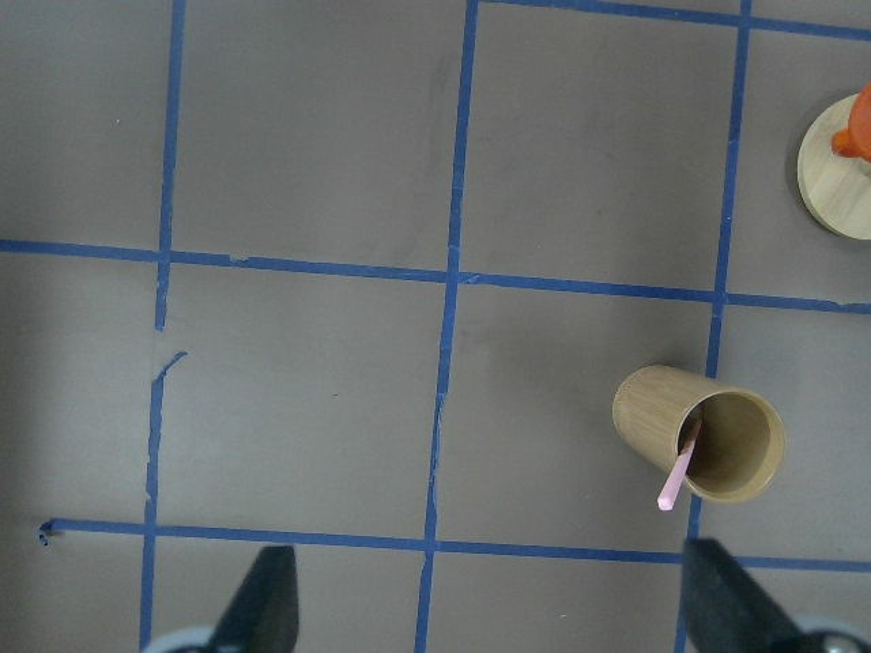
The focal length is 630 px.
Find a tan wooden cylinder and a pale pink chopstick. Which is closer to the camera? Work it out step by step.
Tan wooden cylinder: at (742, 438), depth ≈ 47.7 cm
Pale pink chopstick: at (667, 497), depth ≈ 35.4 cm
Depths: 35.4 < 47.7
Closer to the camera: pale pink chopstick
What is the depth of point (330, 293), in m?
0.539
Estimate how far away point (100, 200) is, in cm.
52.6
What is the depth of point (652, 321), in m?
0.553
